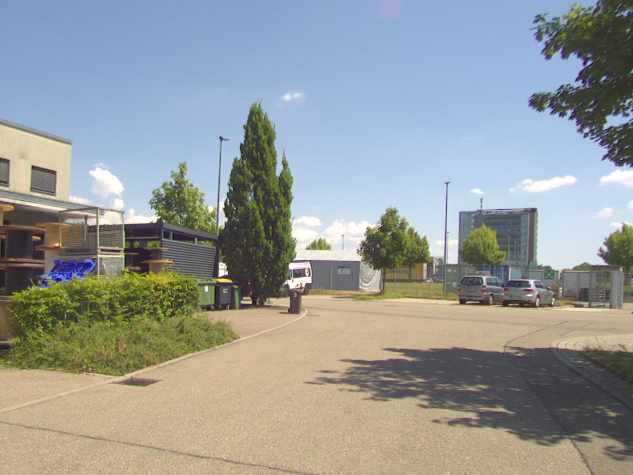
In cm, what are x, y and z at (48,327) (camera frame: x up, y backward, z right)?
(-151, -894, -466)

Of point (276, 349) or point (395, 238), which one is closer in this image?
point (276, 349)

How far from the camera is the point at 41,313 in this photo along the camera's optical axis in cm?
883

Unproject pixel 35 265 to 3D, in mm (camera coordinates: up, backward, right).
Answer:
(-504, -9861, -5396)

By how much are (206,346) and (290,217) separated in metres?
15.2

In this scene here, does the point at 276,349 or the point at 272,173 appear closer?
the point at 276,349

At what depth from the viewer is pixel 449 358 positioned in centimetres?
1056

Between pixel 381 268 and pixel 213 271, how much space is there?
1634cm

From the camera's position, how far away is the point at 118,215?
1184 cm

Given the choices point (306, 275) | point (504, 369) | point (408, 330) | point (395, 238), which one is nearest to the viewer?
point (504, 369)

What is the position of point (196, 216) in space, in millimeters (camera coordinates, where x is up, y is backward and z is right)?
(1156, -30599, -6852)

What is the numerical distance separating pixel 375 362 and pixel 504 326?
31.8 feet

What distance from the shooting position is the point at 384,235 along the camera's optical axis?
125ft

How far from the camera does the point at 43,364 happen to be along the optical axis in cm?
820

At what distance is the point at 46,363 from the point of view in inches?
324

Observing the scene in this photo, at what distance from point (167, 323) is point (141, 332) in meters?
1.44

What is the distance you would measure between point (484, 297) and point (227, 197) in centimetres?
1513

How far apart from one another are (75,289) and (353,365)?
5.17 metres

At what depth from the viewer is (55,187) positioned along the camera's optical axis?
28729 millimetres

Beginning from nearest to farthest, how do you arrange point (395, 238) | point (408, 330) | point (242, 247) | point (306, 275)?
point (408, 330), point (242, 247), point (395, 238), point (306, 275)

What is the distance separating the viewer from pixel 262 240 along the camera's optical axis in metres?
24.1

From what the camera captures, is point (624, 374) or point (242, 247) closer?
point (624, 374)

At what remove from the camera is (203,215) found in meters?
32.4
